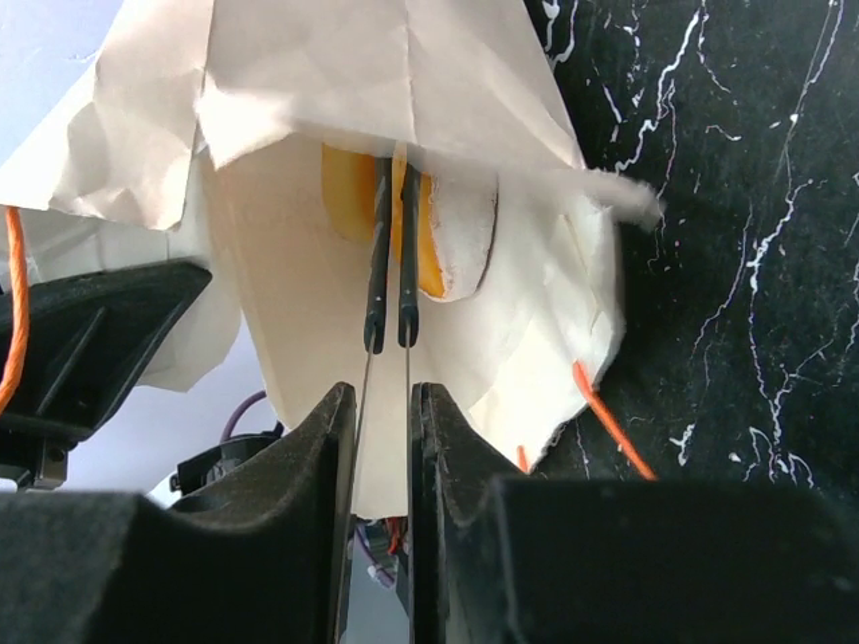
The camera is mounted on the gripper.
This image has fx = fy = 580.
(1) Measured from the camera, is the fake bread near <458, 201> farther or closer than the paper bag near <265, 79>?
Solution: Farther.
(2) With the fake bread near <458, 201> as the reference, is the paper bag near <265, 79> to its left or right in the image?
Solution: Left.
